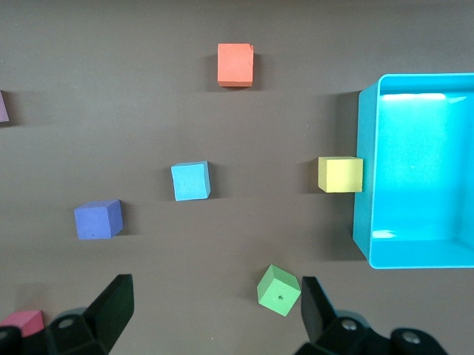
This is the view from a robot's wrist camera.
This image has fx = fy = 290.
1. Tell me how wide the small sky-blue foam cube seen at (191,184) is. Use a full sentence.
Measured across, the small sky-blue foam cube seen at (191,184) comes to 65 millimetres.
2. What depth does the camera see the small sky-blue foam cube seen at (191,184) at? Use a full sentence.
From the lens, the small sky-blue foam cube seen at (191,184) is about 510 millimetres away.
